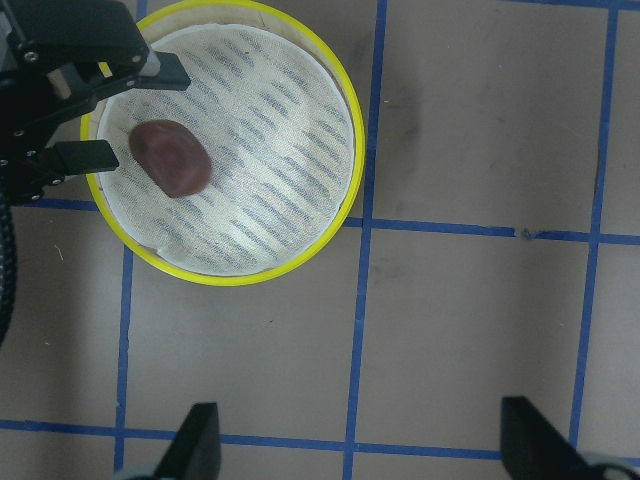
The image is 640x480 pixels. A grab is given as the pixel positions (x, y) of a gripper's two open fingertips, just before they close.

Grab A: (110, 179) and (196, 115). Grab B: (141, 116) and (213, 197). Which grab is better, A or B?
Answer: B

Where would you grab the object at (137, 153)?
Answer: [[146, 184], [210, 130]]

